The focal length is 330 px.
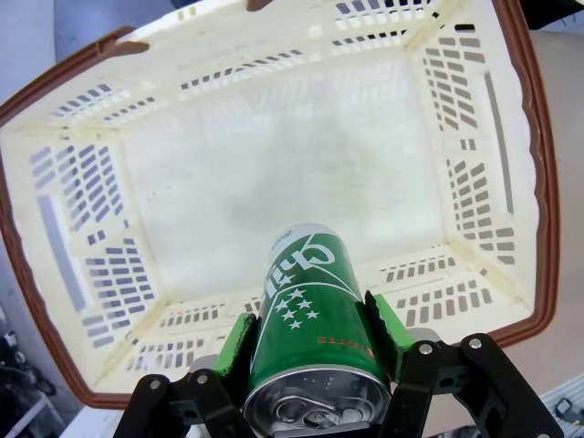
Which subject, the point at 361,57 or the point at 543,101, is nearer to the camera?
the point at 543,101

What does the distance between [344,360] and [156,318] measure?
0.333 metres

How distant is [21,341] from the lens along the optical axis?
154.9cm

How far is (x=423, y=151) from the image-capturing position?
344 mm

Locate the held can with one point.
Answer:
[315, 315]

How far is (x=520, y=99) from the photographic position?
15.3 centimetres

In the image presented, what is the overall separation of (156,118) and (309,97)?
0.180 metres

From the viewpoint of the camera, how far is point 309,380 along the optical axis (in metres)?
0.089

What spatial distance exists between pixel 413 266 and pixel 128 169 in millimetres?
351

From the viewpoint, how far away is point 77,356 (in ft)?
0.732

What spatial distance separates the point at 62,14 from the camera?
0.898 meters

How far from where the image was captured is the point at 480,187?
0.815 feet

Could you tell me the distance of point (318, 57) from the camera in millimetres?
316

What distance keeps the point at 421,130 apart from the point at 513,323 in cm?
23.2

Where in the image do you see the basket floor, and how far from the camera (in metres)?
[274, 173], 0.362 metres

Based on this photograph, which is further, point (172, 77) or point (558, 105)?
point (558, 105)

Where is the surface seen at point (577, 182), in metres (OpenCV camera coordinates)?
(0.397, -0.058, 0.337)

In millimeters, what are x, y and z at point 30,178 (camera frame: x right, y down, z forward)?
(-220, -39, 214)

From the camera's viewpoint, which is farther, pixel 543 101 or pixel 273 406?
pixel 543 101
